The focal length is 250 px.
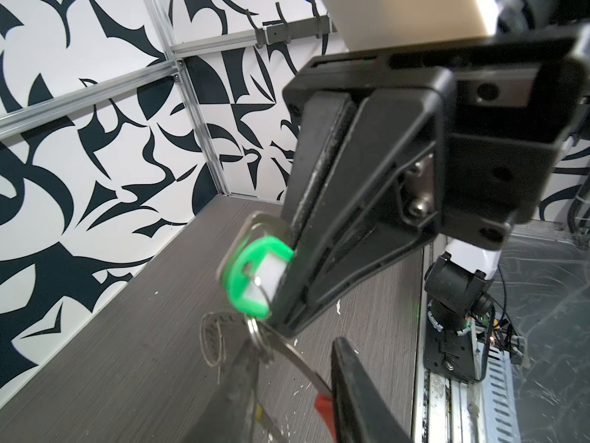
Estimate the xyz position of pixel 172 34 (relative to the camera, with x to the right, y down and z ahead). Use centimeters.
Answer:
(-35.2, -50.1, 68.8)

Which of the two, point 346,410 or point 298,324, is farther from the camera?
point 298,324

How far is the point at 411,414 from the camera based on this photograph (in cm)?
38.6

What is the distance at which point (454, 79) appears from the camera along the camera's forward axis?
0.241 ft

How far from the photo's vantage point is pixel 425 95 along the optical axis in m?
0.070

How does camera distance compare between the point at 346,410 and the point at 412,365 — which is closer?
the point at 346,410

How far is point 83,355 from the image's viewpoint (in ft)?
1.795

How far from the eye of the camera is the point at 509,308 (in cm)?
46.4

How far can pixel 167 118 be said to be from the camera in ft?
2.467

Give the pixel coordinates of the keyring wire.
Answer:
(298, 357)

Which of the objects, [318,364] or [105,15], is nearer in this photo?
[318,364]

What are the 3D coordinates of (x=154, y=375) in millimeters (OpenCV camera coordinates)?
(-272, 278, 488)

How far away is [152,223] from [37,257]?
26.2cm

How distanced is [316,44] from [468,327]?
24.48 inches

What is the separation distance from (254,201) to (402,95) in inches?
32.30

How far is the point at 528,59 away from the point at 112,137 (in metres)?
0.787

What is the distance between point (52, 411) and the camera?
0.474 m

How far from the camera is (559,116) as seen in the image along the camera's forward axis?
68mm
